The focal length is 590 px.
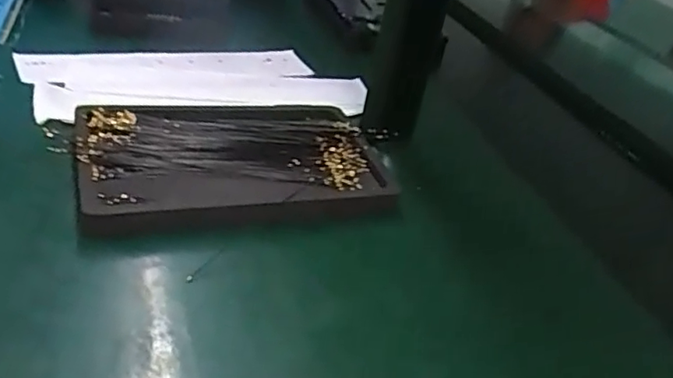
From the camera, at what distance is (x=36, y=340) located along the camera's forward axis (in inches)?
13.00

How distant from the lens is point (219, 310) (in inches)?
15.03

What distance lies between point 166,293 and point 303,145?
202 mm

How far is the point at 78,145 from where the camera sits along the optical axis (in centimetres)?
46.3

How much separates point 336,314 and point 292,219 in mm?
85

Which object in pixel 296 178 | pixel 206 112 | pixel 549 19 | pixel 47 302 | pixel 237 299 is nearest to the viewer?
pixel 47 302

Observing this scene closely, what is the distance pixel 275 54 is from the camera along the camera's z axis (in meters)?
0.726

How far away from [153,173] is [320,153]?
14.4 cm

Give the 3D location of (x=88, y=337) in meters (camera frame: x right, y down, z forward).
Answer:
(-0.143, 0.085, 0.339)

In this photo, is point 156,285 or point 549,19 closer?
point 156,285

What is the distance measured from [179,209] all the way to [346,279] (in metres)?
0.130

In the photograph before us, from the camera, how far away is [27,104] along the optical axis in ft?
1.755

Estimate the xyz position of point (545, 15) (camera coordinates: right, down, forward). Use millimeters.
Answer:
(437, -364, 1234)

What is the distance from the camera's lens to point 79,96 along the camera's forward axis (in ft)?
1.862

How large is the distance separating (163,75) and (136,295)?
339 millimetres

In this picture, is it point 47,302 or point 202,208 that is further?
point 202,208

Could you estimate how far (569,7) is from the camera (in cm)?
120.4

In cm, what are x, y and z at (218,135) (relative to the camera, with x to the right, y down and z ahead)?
(-10.4, -4.7, 52.3)

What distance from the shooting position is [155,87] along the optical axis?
0.601 meters

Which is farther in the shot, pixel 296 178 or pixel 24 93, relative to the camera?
pixel 24 93

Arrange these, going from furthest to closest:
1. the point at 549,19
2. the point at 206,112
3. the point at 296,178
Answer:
the point at 549,19 > the point at 206,112 > the point at 296,178

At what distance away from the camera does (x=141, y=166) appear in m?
0.466

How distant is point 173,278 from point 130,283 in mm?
27
